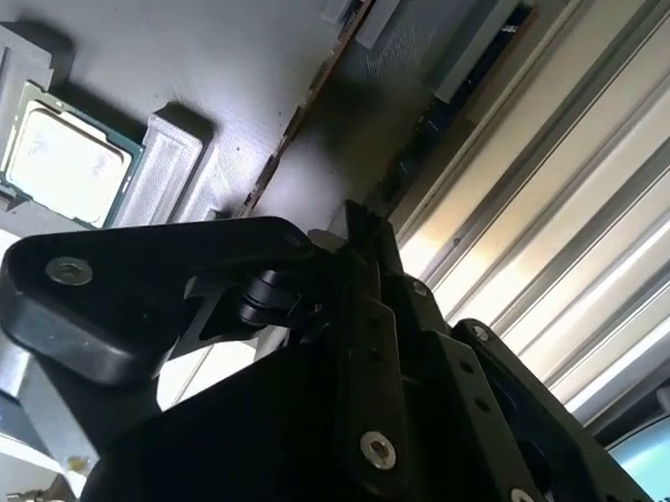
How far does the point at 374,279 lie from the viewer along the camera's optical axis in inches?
4.35

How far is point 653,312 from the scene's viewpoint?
18.7 cm

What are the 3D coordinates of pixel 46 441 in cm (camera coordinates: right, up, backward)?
(-4.3, -2.8, -6.7)

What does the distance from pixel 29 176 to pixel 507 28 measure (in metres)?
0.149

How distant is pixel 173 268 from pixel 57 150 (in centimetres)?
8.4

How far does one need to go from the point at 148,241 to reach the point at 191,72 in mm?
74

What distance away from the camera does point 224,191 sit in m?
0.155

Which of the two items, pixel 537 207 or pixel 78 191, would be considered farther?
pixel 537 207

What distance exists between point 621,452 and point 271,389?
0.184m

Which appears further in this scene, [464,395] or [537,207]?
[537,207]

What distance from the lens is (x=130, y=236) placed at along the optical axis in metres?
0.088

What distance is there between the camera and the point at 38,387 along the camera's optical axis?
0.067 m

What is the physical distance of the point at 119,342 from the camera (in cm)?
6.8

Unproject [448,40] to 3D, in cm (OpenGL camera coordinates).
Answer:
(3.4, 6.2, -13.2)

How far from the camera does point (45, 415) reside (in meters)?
0.067

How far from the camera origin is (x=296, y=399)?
7.6 cm

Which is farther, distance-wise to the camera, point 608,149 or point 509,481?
point 608,149
